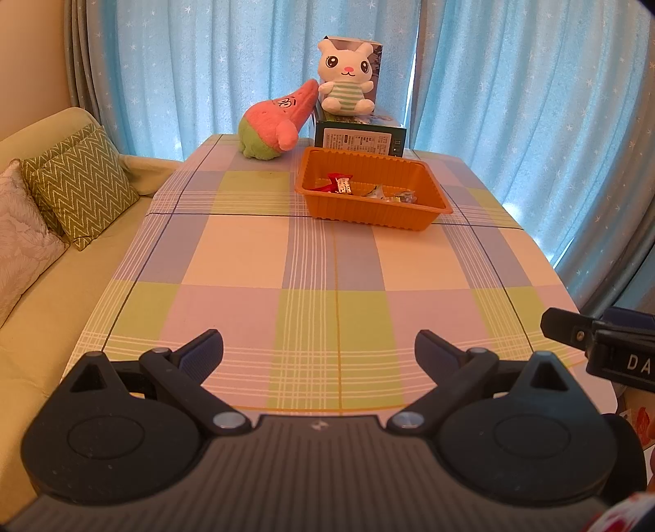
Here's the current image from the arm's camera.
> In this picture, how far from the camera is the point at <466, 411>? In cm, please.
Roughly 5.8 cm from the viewpoint.
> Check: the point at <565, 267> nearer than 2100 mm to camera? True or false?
true
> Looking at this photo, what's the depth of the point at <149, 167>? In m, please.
Its depth is about 1.075 m.
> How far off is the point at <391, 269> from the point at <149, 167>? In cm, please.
They're about 108.4 cm apart.
